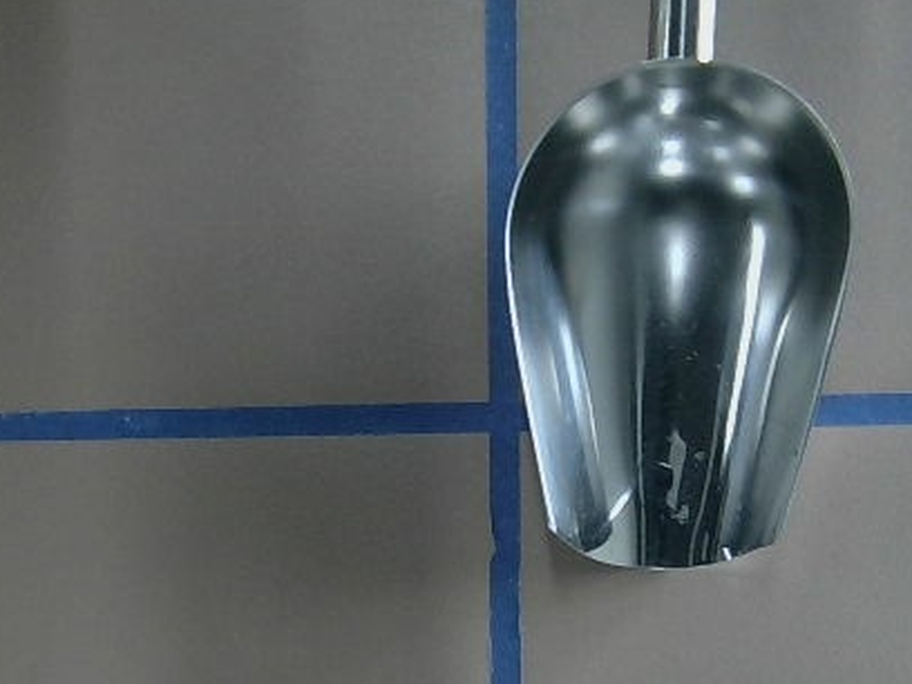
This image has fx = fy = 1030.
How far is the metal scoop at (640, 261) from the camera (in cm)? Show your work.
Real size ~ 9.6 cm
Opposite edges: (506, 261), (848, 261)
Size in the image = 848 - 506 = 342 px
Depth = focal length * real size / size in the image = 1030 * 9.6 / 342 = 28.9 cm
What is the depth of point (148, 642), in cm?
34.9
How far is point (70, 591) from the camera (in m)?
0.352
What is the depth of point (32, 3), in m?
0.354
